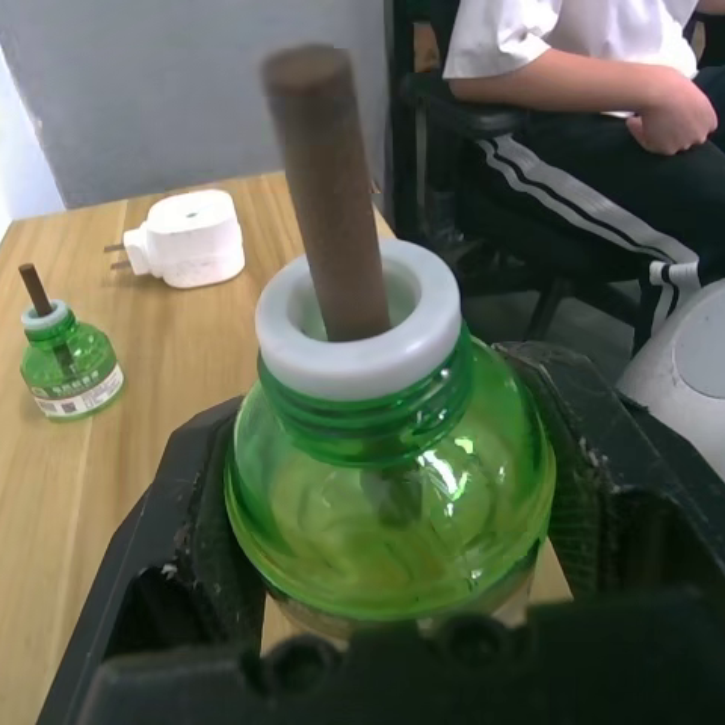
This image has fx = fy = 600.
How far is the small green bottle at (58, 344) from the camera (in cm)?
27.2
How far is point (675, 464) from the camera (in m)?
0.065
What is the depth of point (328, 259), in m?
0.062
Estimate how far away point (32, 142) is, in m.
0.593
